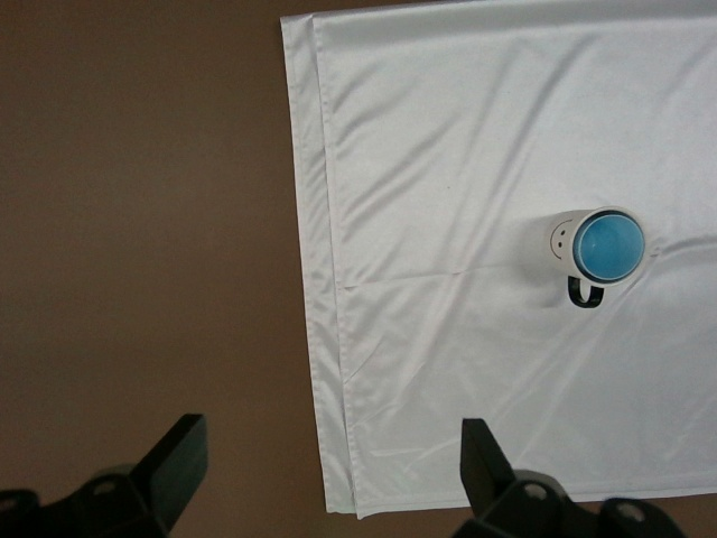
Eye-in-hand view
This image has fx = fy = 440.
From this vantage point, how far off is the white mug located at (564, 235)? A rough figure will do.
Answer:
0.53 meters
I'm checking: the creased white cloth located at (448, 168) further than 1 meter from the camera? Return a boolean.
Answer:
false
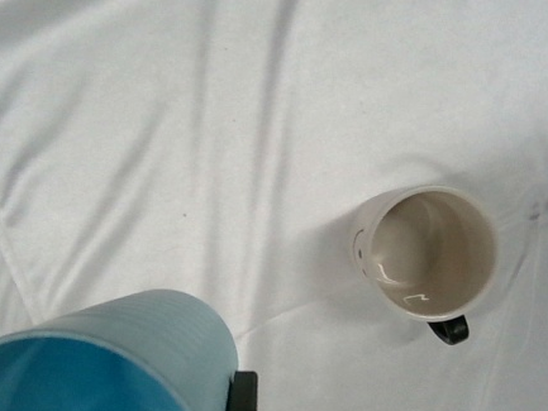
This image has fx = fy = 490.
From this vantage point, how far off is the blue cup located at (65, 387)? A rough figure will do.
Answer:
0.18 meters
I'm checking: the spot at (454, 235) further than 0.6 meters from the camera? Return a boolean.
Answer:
false
